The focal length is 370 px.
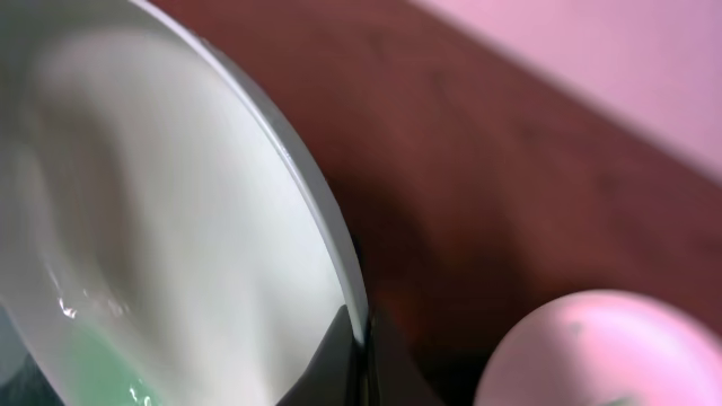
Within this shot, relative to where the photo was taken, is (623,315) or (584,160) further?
(584,160)

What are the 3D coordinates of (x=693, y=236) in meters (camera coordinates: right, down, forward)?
(0.316, 0.033, 0.342)

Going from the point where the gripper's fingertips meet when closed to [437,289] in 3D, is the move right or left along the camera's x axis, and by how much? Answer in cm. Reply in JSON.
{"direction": "right", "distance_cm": 6.2}

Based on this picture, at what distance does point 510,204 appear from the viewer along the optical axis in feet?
1.083

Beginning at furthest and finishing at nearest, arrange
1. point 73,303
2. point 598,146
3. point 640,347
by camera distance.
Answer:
point 598,146 → point 640,347 → point 73,303

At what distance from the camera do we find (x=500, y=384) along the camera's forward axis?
22.8 centimetres

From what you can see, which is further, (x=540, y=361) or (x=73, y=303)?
(x=540, y=361)

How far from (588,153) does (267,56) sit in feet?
1.126

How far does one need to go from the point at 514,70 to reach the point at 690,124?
181mm

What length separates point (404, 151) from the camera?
34.1 cm

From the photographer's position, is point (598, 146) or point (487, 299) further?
point (598, 146)

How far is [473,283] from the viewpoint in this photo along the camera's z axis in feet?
0.955

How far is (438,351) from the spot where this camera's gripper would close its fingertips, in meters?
0.193

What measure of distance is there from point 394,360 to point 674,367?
26.5cm

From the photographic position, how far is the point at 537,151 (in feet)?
1.196

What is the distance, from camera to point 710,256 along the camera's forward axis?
33.3cm

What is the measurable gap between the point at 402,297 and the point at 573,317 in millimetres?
117

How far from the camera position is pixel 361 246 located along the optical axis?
29.1 cm

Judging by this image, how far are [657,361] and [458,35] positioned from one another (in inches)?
14.46

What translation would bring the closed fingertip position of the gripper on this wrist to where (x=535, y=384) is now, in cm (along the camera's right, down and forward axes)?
(11.5, 8.4, 14.1)

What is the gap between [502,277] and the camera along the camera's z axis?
0.972 feet

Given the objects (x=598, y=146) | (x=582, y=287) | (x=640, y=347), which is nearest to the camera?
(x=640, y=347)

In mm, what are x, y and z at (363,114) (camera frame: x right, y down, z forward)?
(6, -85, 356)

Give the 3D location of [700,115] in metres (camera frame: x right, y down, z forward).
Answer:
(0.338, -0.085, 0.359)

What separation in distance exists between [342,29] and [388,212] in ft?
0.751

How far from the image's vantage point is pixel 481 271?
297mm

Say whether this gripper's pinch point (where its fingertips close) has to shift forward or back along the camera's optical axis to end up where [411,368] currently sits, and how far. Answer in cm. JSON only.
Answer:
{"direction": "back", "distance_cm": 2.5}
